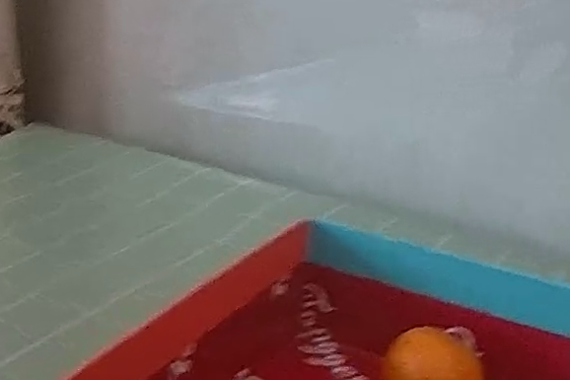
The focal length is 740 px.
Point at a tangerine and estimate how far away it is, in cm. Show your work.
Position in the image: (433, 377)
Opposite edges: (381, 379), (485, 379)
Size in pixels = 485 - 381 = 104 px
Actual size ~ 4.0 cm
Depth = focal length * actual size / size in pixels = 740 * 4.0 / 104 = 28.5 cm
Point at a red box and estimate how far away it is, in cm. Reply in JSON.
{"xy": [130, 364], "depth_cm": 22.6}
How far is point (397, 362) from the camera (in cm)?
27.1
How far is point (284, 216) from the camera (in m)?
0.460
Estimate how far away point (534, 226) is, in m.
0.465
